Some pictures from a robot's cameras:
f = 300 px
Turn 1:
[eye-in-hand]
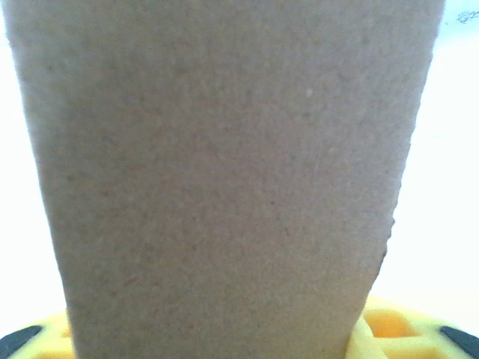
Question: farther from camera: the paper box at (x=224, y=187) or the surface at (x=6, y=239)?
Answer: surface at (x=6, y=239)

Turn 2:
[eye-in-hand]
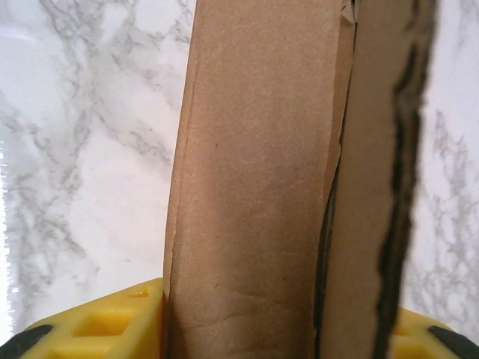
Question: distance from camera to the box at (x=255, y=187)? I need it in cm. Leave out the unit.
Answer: 8.0

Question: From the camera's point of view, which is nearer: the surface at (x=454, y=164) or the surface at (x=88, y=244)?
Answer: surface at (x=88, y=244)

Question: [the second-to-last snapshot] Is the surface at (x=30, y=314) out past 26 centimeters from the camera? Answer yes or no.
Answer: yes

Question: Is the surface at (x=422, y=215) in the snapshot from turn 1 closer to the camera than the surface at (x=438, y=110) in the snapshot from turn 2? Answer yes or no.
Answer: yes

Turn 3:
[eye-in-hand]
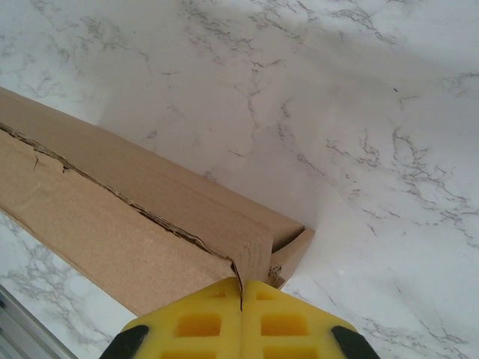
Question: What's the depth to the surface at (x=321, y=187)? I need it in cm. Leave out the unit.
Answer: 26.5

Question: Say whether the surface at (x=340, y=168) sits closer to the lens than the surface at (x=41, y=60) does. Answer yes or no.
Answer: yes

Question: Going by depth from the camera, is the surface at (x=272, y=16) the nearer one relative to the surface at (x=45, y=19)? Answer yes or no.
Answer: yes

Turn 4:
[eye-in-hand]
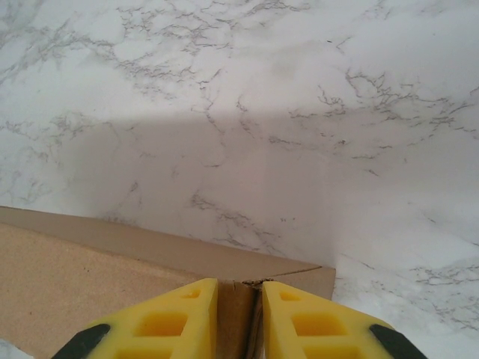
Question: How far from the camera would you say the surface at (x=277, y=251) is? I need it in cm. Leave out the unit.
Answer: 24.9

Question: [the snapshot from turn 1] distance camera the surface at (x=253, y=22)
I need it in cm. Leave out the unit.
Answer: 4.3

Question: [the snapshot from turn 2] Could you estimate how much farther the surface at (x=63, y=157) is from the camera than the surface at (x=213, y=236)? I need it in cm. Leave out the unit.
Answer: 15.6

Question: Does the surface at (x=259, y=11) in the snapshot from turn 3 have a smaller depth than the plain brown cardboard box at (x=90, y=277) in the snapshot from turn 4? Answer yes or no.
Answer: no

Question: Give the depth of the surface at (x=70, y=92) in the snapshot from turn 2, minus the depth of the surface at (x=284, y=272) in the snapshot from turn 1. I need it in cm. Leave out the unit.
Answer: 18.4

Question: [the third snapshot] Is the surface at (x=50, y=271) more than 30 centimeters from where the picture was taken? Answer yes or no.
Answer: yes

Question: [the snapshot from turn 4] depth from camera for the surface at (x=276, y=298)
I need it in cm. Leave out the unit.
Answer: 7.8

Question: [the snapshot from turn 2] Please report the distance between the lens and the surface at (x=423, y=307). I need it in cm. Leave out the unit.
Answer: 35.0

